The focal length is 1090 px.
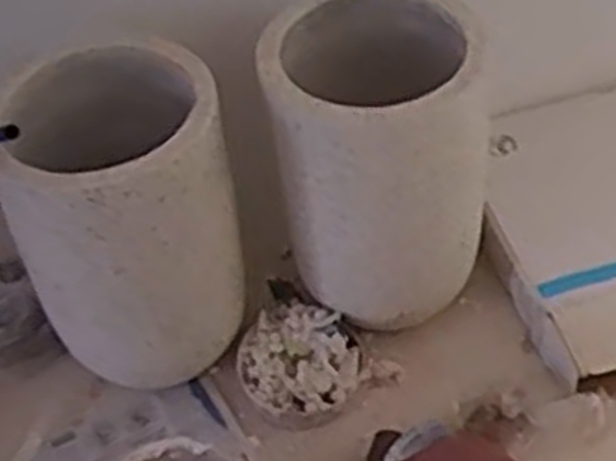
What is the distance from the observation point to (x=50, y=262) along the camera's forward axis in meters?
1.544

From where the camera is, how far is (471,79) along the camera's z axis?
1.506 meters

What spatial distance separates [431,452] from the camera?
61.87 inches

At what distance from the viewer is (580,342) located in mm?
1710

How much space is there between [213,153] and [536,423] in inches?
25.84

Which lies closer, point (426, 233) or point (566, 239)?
point (426, 233)

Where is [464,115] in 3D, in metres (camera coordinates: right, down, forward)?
(0.223, -0.163, 1.546)

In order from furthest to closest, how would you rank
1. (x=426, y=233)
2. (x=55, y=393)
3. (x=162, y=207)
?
(x=55, y=393) > (x=426, y=233) > (x=162, y=207)

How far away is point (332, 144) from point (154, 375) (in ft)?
1.737

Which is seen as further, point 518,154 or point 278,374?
point 518,154

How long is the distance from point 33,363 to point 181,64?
1.952 feet

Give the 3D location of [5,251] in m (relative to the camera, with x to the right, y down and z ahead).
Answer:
(-0.558, 0.040, 2.040)

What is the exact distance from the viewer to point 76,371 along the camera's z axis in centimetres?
179.3

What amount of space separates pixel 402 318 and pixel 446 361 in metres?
0.119

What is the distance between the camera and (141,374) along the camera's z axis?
175.4 cm

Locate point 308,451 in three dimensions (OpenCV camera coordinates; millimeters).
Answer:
(1, 346, 1703)

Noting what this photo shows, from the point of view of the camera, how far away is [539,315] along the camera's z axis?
1.805 meters

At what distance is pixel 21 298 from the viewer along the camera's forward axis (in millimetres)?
1856

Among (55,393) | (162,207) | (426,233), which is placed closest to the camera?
(162,207)

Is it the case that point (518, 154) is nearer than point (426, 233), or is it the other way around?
point (426, 233)

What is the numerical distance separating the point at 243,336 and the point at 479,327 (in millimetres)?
405

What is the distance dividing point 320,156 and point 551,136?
60.8 cm

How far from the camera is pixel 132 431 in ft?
5.799
